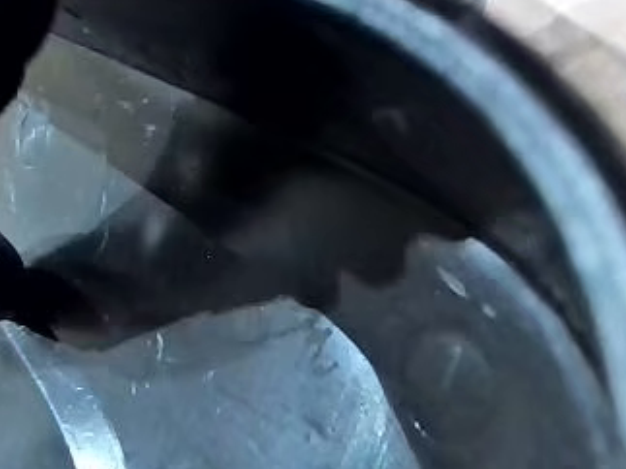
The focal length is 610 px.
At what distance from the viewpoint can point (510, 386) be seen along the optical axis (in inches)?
4.71

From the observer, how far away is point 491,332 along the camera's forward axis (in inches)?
4.84

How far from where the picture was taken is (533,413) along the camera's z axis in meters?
0.12

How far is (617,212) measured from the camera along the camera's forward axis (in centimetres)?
11.8

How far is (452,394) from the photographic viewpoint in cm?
12.2

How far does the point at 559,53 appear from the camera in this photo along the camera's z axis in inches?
5.16

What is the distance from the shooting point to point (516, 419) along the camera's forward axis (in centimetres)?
11.8
